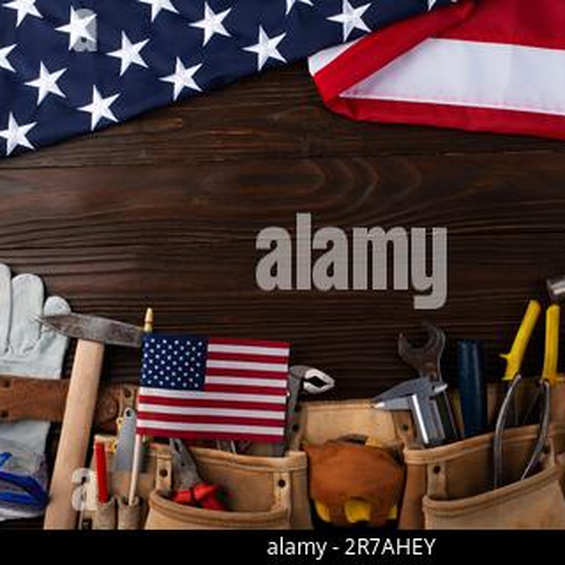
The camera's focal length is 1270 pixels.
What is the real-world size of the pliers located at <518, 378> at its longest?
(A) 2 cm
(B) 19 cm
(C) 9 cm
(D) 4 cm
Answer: B
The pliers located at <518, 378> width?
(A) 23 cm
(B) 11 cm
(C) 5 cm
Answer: C
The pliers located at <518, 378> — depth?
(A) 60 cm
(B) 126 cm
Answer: B
